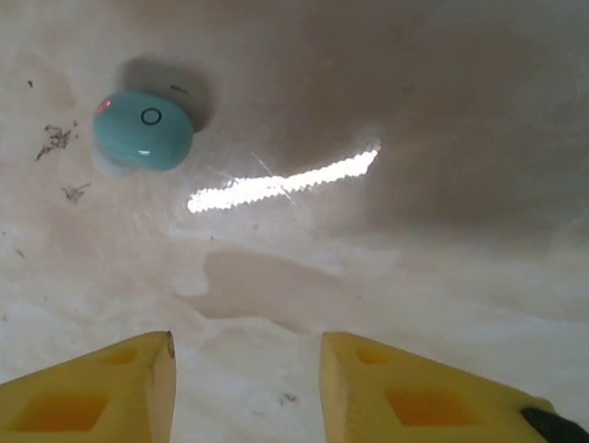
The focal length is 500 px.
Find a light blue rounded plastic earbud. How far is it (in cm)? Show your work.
Pixel: (144, 132)
Opposite edges: (94, 122), (192, 139)
Size in pixels = √((192 − 94)² + (139 − 122)²) = 99 px
Real size ≈ 2.2 cm
Depth = focal length × real size / size in pixels = 500 × 2.2 / 99 = 11.1 cm
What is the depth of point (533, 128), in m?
0.088
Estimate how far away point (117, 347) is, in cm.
8.3
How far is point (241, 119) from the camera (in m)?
0.107
